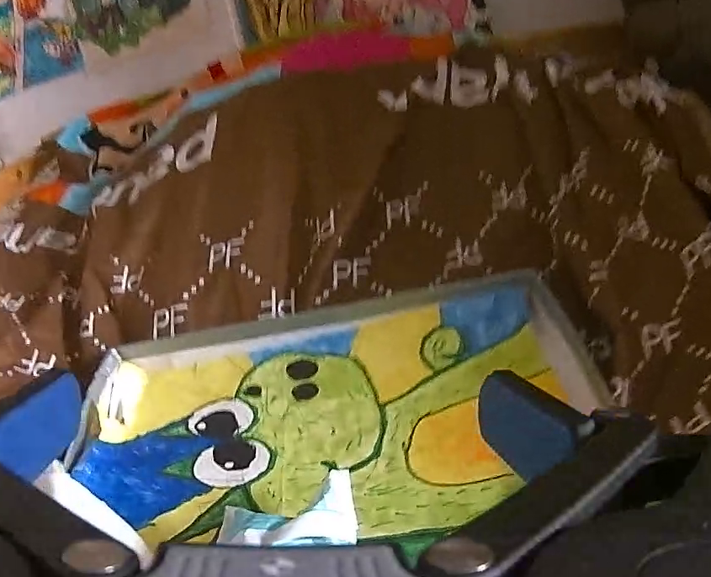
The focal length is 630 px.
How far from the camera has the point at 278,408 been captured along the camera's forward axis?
456mm

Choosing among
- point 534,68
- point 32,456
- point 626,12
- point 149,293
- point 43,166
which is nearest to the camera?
point 32,456

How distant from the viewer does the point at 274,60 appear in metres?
0.709

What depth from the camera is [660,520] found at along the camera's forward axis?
6.3cm

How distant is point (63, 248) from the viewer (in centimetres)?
70.7

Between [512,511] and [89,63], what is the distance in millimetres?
1170

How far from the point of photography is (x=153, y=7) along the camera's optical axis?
3.223ft

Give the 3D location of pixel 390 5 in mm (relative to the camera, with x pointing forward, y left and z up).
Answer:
(961, -67, 465)

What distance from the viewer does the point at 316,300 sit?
527 millimetres

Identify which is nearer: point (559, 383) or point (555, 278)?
point (559, 383)

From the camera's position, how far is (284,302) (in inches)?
20.87

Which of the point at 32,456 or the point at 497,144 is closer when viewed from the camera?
the point at 32,456

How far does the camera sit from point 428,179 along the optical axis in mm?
574

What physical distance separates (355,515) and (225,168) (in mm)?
385

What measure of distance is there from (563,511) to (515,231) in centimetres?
47.7

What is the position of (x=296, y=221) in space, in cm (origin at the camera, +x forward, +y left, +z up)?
(57.2, 5.4, 6.1)

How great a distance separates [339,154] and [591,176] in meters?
0.241

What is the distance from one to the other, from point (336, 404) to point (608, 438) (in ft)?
1.229

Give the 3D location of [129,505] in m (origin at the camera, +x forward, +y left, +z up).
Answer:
(0.395, 0.152, -0.154)

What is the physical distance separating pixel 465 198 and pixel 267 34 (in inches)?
24.33

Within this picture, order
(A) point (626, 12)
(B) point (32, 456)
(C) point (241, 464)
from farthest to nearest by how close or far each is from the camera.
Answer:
1. (A) point (626, 12)
2. (C) point (241, 464)
3. (B) point (32, 456)

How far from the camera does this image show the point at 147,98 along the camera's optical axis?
0.980m
